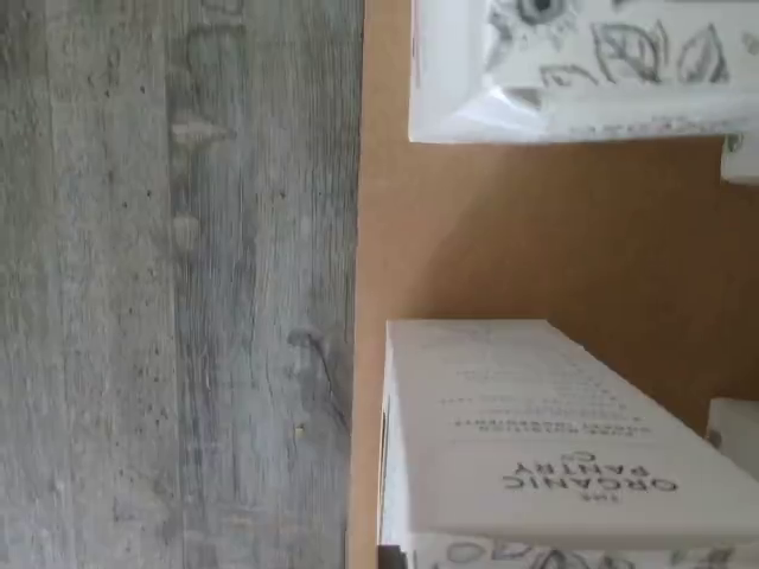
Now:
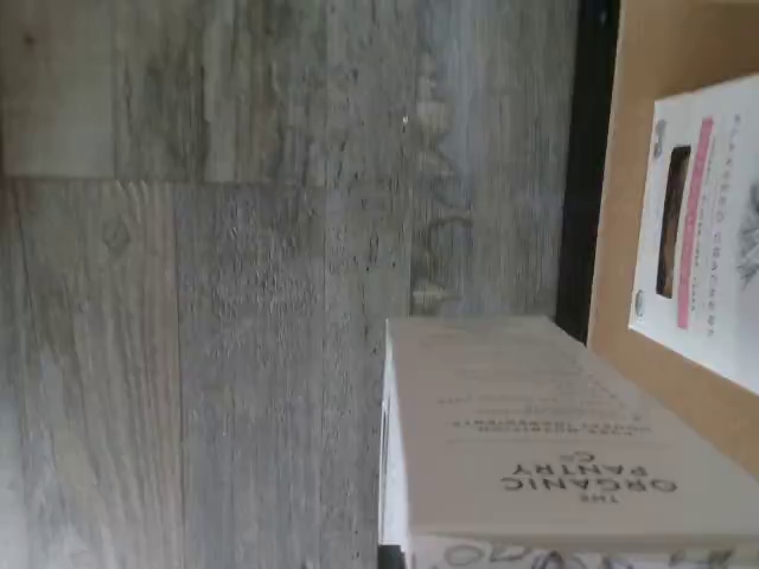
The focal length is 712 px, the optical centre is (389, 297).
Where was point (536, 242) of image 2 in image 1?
[333, 61]
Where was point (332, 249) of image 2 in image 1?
[58, 65]
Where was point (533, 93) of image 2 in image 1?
out of view
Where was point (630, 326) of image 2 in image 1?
[411, 139]
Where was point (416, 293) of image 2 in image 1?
[176, 128]
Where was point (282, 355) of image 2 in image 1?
[2, 208]
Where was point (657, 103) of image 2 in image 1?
out of view
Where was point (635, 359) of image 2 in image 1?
[422, 188]
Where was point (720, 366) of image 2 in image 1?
[434, 114]
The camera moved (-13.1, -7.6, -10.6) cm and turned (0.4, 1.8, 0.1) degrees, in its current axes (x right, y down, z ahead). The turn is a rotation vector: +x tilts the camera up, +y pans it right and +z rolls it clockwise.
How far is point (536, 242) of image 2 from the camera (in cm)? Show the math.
Same point in image 1: (333, 61)
Lens distortion: small
Without the rotation = (333, 61) rotated by (-0.4, -1.8, -0.1) degrees = (310, 66)
Parallax in x = 310 - 536 = -226 px
Pixels from centre = 310 - 389 = -79 px
Depth = (focal length * move right - pixels from centre * move ahead) / parallax = (712 * (-13.1) - (-79) * (-10.6)) / (-226) = (-9327.2 - 837.4) / (-226) = -10164.6 / (-226) = 45.0 cm
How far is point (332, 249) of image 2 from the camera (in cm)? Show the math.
Same point in image 1: (58, 65)
Lens distortion: small
Without the rotation = (58, 65) rotated by (-0.4, -1.8, -0.1) degrees = (31, 68)
Parallax in x = 31 - 332 = -301 px
Pixels from centre = 31 - 389 = -358 px
Depth = (focal length * move right - pixels from centre * move ahead) / parallax = (712 * (-13.1) - (-358) * (-10.6)) / (-301) = (-9327.2 - 3794.8) / (-301) = -13122 / (-301) = 43.6 cm
